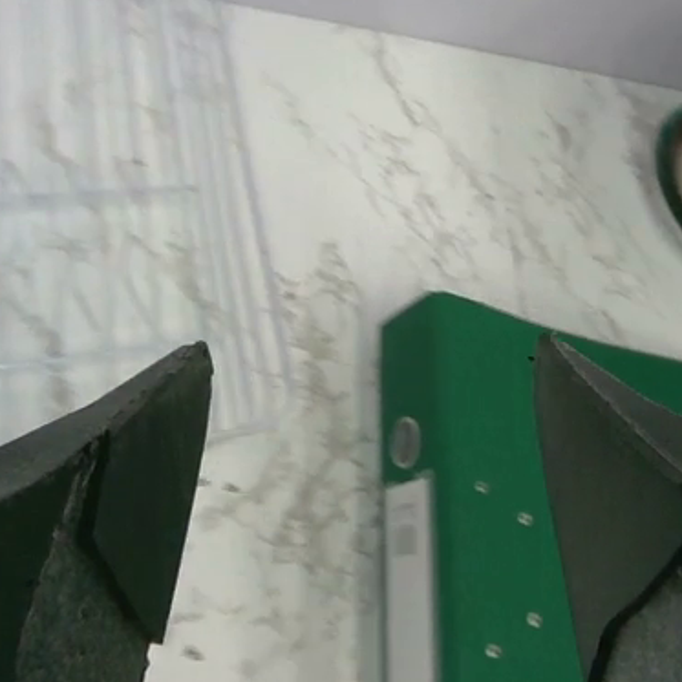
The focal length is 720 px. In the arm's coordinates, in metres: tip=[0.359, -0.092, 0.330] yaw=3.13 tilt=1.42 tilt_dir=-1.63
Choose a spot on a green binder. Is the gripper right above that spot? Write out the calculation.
Green binder: pixel (479, 635)
Spot straight below the gripper: (218, 569)
Error right in the image ~ 0.129 m
Error up in the image ~ -0.036 m
Image right, in the arm's axes = (cos(yaw), sin(yaw)) = (cos(3.13), sin(3.13)) = (-1.000, 0.012)
Image up, in the arm's axes = (-sin(yaw), cos(yaw)) = (-0.012, -1.000)
Move = error right * image right + error up * image up = 0.129 * (-1.000, 0.012) + (-0.036) * (-0.012, -1.000) = (-0.129, 0.038) m
New position = tip + move = (0.359, -0.092) + (-0.129, 0.038) = (0.230, -0.054) m
Length of the move = sqrt((-0.129)**2 + 0.038**2) = 0.134 m
Lined up (within 0.02 m)? 0.134 >= 0.02, so no
